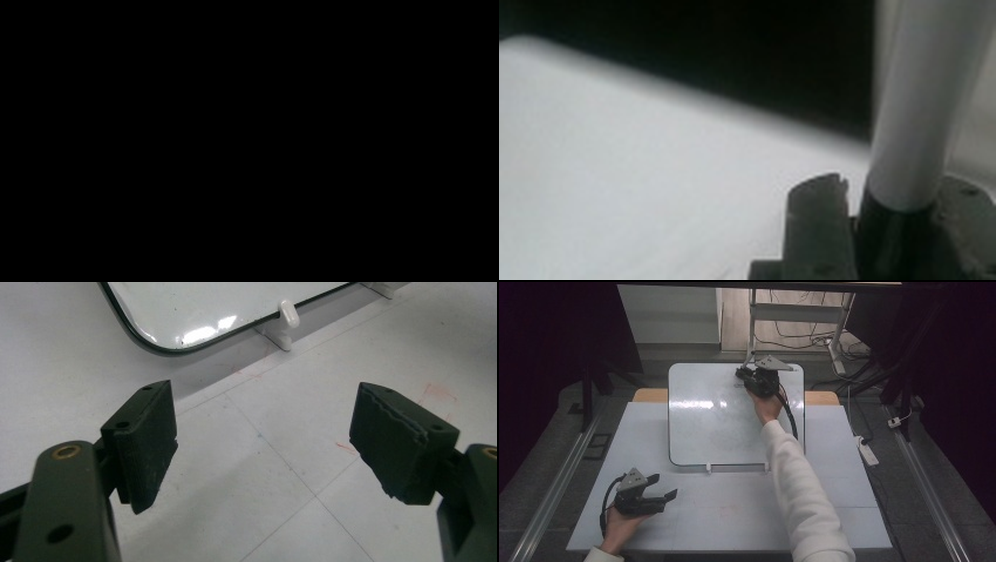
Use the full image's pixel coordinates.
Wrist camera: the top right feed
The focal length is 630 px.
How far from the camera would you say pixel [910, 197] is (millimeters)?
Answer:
It's 84mm away.
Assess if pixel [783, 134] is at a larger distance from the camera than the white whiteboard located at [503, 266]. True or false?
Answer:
False
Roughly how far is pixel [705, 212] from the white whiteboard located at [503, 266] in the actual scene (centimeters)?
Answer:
That's roughly 6.6cm.
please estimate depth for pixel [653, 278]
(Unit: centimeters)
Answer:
I'd say 15.1cm.
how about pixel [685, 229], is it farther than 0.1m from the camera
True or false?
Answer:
True
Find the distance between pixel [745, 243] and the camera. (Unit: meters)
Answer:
That's 0.142m.
